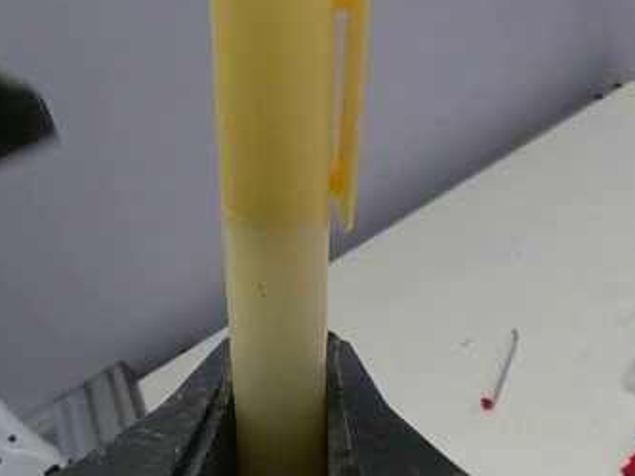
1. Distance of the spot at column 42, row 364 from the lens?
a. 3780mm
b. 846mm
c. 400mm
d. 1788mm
b
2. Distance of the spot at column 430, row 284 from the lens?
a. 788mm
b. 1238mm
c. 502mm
a
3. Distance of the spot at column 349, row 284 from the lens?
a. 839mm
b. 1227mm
a
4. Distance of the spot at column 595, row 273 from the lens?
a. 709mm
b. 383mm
a
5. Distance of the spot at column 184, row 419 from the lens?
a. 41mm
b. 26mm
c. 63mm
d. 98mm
d
